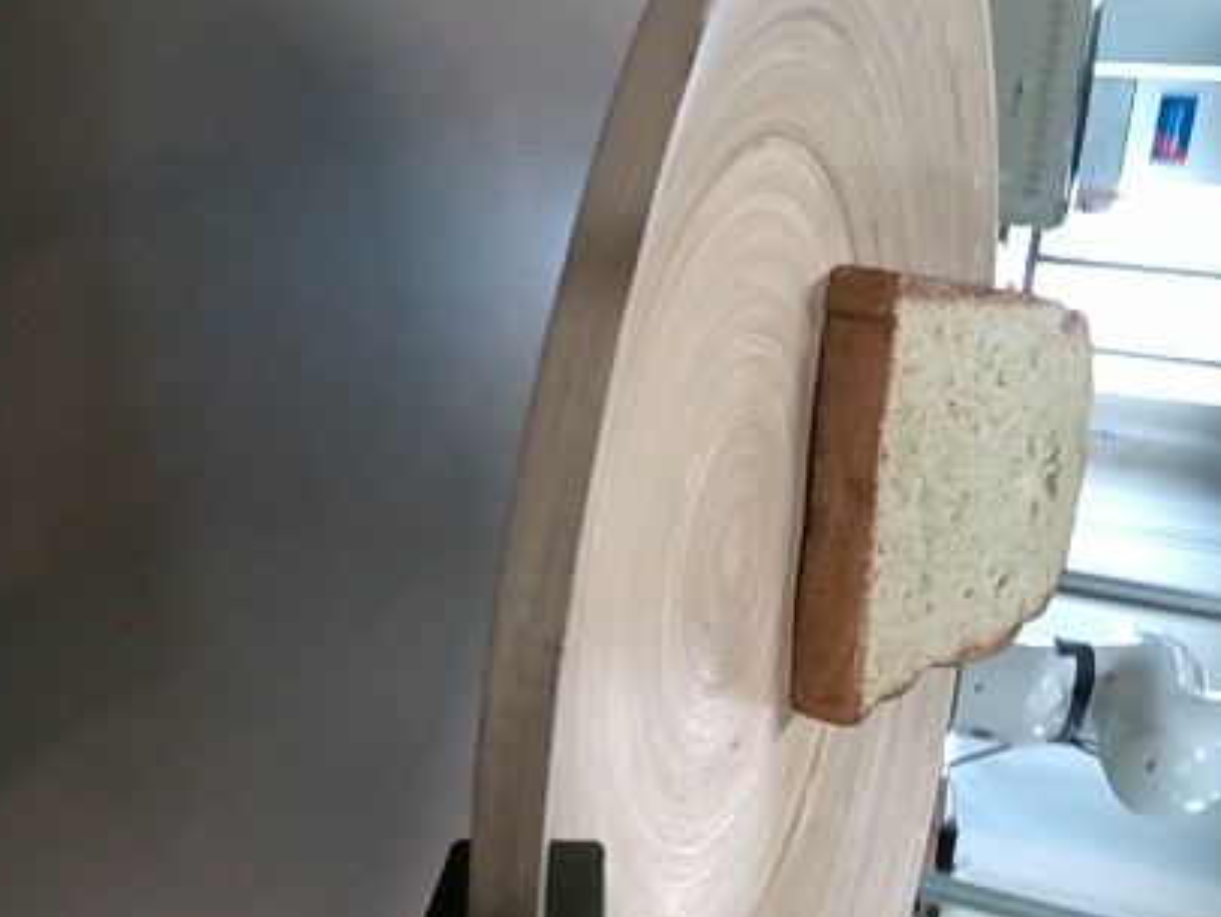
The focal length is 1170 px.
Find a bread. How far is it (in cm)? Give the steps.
Location: (954, 392)
Edge pixels: (927, 668), (964, 291)
Apparent size = sqrt((964 - 927)**2 + (668 - 291)**2) = 379 px
Real size ~ 10.5 cm
Distance from the camera = focal length * real size / apparent size = 1170 * 10.5 / 379 = 32.4 cm
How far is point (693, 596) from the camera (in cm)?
23.9
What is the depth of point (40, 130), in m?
0.190
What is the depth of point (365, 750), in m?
0.326
